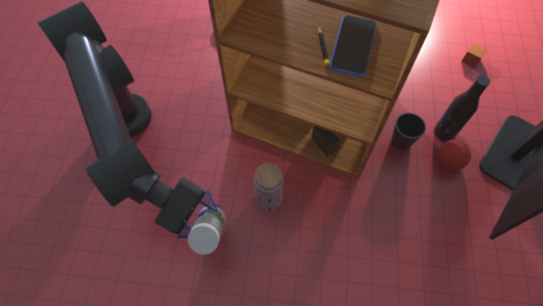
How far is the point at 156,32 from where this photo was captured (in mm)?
1282

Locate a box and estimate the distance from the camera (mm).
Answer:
(325, 140), 1015 mm

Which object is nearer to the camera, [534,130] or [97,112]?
[97,112]

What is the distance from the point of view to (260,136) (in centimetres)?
109.0

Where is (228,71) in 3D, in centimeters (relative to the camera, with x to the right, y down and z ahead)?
(-9.7, -18.4, 90.2)

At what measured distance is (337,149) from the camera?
1.070 m

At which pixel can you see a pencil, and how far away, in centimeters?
[323, 47], 77.6 centimeters

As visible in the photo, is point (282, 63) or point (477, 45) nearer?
point (282, 63)

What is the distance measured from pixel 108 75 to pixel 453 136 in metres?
0.889

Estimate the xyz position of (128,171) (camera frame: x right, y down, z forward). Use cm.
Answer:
(-29.2, 3.8, 80.7)

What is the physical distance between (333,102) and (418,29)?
14.38 inches

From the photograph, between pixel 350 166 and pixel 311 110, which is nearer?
pixel 311 110

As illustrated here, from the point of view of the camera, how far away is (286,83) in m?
0.960

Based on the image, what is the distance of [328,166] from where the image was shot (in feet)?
3.469

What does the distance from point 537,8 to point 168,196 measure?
134.1 centimetres

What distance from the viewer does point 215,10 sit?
727 millimetres

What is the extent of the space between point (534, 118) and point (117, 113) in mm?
1113

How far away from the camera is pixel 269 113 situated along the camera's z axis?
3.689ft

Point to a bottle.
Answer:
(460, 110)
